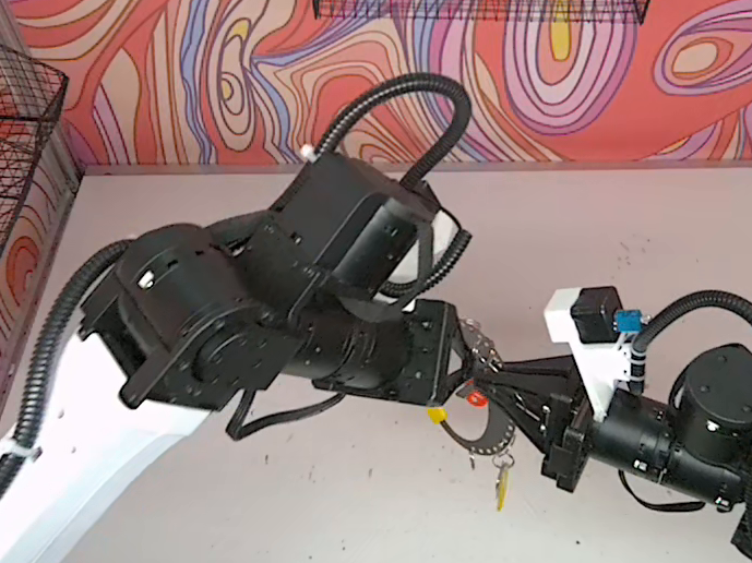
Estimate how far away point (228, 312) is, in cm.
36.1
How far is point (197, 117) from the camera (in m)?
1.210
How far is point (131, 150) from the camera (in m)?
1.256
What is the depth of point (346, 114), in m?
0.418
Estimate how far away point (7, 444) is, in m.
0.365
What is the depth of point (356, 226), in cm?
41.3
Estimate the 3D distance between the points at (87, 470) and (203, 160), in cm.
94.8
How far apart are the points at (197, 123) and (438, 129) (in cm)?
36.7
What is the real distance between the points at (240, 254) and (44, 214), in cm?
92.0
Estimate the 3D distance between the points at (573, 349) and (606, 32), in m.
0.698
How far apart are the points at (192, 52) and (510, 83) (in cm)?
45.7
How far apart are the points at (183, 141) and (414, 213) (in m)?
0.911
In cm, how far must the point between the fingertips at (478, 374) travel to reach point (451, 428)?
7.6
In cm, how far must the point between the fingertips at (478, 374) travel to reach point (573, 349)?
10.9
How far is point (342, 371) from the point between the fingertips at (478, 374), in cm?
19.5
